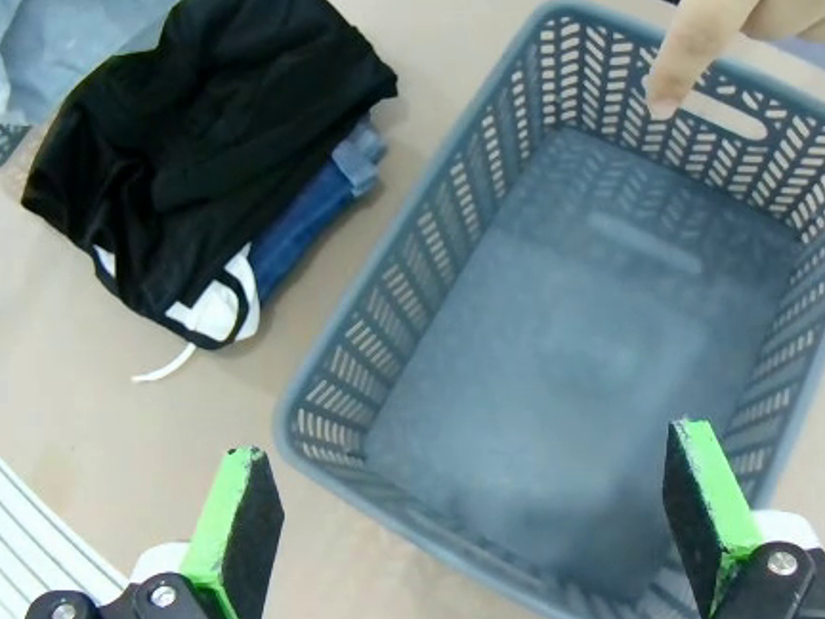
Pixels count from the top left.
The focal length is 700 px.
(1) Gust hitting the plain black garment at x=178, y=151 on its centre-facing side: would it move left or right in the photo?
Solution: left
(2) Sorting detections by x descending, would the plain black garment at x=178, y=151 come before or after an object sitting exactly at the image centre?
Solution: after
